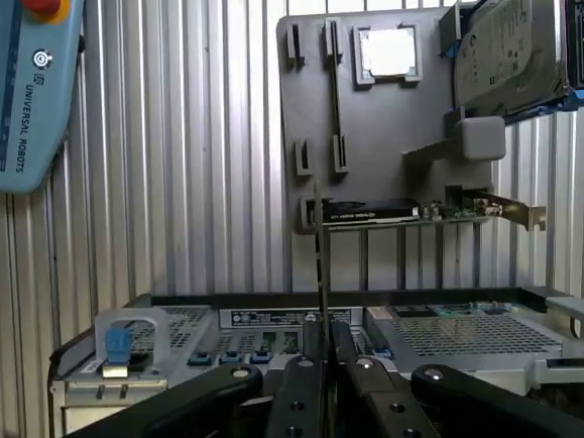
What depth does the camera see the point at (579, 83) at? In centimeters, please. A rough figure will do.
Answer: 25 cm.
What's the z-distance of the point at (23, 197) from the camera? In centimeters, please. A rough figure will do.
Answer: 40 cm.
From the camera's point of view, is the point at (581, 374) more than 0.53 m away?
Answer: No.
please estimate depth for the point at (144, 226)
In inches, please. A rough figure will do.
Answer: 16 in.
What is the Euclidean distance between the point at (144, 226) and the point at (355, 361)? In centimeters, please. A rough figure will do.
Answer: 34 cm.
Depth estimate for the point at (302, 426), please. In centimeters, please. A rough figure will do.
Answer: 8 cm.
